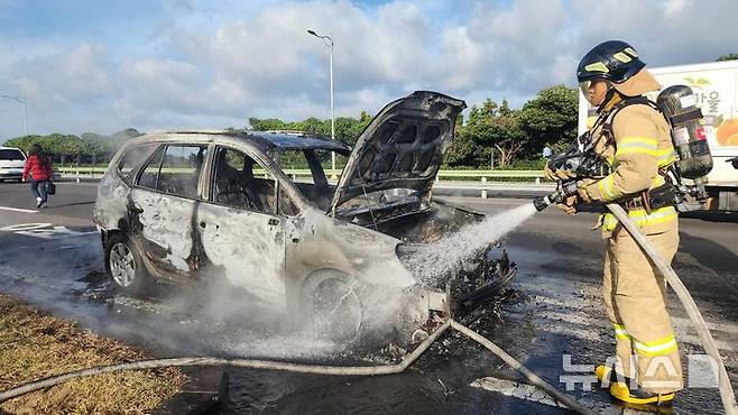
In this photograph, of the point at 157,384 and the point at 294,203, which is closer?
the point at 157,384

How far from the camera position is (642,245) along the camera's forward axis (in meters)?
3.04

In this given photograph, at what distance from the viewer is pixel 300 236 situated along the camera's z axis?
14.2 ft

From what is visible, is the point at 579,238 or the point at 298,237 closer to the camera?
the point at 298,237

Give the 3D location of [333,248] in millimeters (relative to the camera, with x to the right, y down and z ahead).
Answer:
(-268, 310, 4141)

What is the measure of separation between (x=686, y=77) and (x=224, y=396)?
1133 centimetres

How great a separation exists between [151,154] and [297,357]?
2.90m

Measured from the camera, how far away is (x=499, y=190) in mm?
19625

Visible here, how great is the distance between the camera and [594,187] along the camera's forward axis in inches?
126

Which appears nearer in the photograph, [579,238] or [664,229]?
[664,229]

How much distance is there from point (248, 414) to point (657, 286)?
101 inches

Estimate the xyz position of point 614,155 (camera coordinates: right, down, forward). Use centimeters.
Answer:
(147, -31, 327)

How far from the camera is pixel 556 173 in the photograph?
3.54m

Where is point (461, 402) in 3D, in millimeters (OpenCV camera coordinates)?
(584, 1229, 3449)

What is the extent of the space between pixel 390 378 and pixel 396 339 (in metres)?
0.40

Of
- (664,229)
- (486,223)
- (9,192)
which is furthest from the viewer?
(9,192)

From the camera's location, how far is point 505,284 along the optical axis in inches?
191

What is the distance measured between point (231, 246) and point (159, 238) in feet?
3.49

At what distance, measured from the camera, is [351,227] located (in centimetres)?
413

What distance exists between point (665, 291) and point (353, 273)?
6.79ft

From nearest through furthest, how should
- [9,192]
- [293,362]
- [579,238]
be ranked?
[293,362]
[579,238]
[9,192]

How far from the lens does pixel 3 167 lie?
26609 millimetres

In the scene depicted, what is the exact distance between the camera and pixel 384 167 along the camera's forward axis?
516 centimetres
